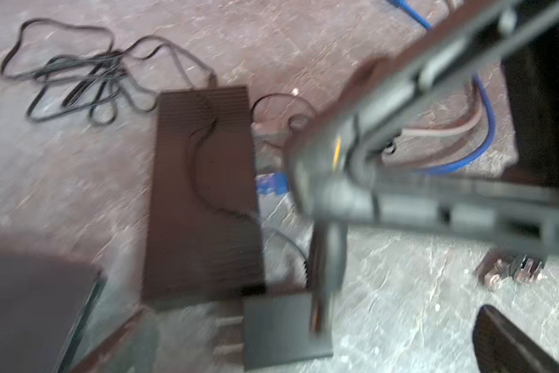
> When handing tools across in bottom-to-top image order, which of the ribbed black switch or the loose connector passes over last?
the ribbed black switch
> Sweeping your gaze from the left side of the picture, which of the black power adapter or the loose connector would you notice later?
the loose connector
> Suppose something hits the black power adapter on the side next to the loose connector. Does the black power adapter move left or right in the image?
left
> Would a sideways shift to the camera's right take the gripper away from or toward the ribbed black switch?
away from
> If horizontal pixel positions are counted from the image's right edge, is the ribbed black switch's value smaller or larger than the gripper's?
larger
